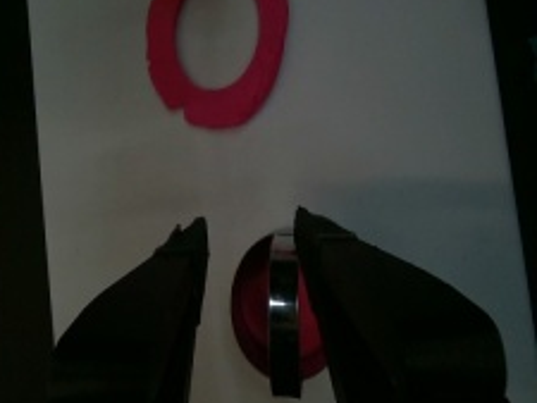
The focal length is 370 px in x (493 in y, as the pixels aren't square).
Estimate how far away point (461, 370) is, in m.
0.070
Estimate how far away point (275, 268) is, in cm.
14.6
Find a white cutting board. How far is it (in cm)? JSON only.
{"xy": [380, 118], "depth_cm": 19.6}
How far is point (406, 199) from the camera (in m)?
0.192
